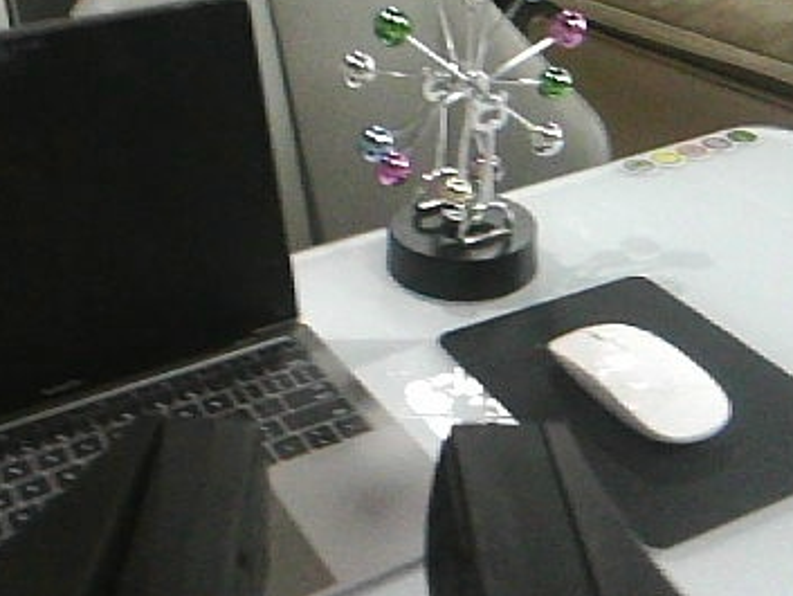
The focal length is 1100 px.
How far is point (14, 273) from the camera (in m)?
0.606
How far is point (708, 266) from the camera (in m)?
0.761
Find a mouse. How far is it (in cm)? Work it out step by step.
Location: (641, 381)
Endpoints: (575, 329), (716, 435)
Span in the image = sqrt((716 - 575)^2 + (435 - 329)^2) = 176 px
Physical span ≈ 10.5 cm
Depth = focal length * physical span / span in the image = 1100 * 10.5 / 176 = 65.6 cm
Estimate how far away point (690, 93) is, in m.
1.518
